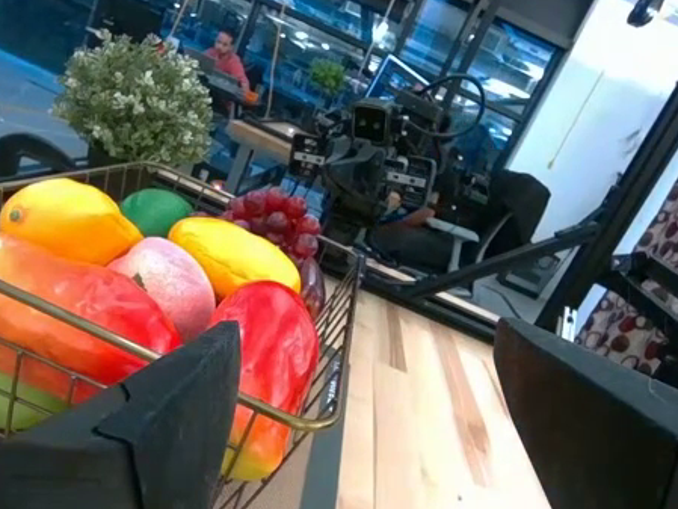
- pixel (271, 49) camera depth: 4557mm.
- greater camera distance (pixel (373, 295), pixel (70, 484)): Pixel (373, 295).
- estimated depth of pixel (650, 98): 4407mm.
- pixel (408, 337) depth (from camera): 633mm.
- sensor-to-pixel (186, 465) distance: 74mm.
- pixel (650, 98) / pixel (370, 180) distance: 4886mm.
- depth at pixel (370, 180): 565mm.
